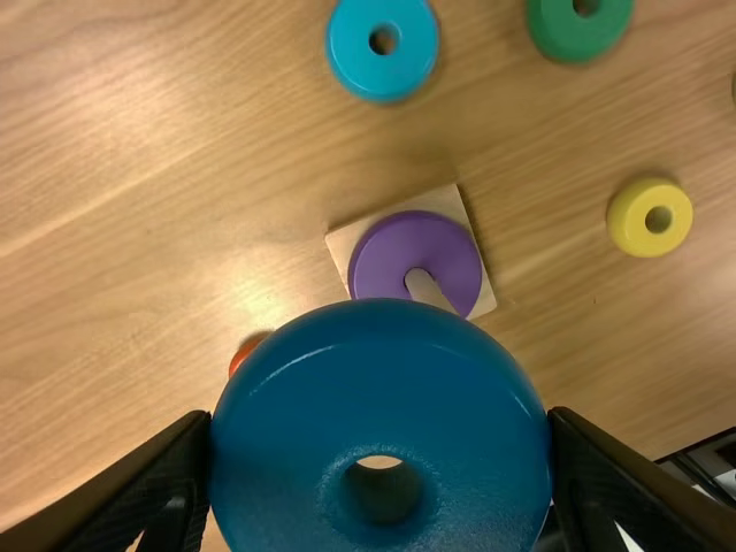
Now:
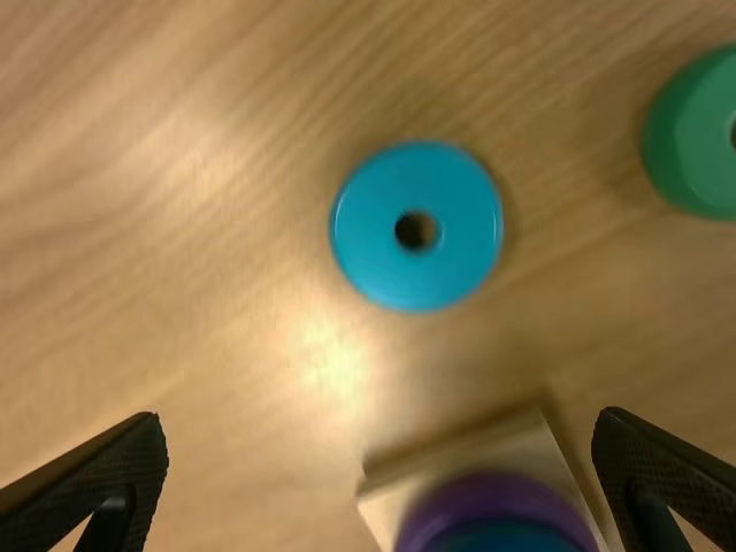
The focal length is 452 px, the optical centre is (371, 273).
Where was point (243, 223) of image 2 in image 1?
[261, 31]
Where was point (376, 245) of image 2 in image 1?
[357, 44]
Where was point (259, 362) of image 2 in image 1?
[261, 139]
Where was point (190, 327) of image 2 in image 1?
[212, 107]
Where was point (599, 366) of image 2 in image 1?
[490, 161]
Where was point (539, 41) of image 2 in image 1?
out of view
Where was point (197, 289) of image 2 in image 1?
[221, 77]
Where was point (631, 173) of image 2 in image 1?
[518, 29]
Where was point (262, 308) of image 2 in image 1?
[268, 97]
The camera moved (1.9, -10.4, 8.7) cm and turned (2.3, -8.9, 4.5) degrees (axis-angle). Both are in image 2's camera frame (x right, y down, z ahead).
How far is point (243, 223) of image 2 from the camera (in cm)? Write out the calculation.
Match in image 1: (261, 31)
Lens distortion: small
With the camera's turn undone = (261, 31) rotated by (-2.3, 8.9, -4.5) degrees = (318, 66)
Parallax in y = 66 - 223 = -157 px
Pixels from centre = 66 - 273 = -207 px
Depth = (focal length × move down - pixels from centre × move ahead) / parallax = (452 × (-10.4) - (-207) × 8.7) / (-157) = (-4700.8 - (-1800.9)) / (-157) = -2899.9 / (-157) = 18.5 cm
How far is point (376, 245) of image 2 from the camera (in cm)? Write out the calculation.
Match in image 1: (357, 44)
Lens distortion: small
With the camera's turn undone = (357, 44) rotated by (-2.3, 8.9, -4.5) degrees = (410, 64)
Parallax in y = 64 - 245 = -181 px
Pixels from centre = 64 - 273 = -209 px
Depth = (focal length × move down - pixels from centre × move ahead) / parallax = (452 × (-10.4) - (-209) × 8.7) / (-181) = (-4700.8 - (-1818.3)) / (-181) = -2882.5 / (-181) = 15.9 cm
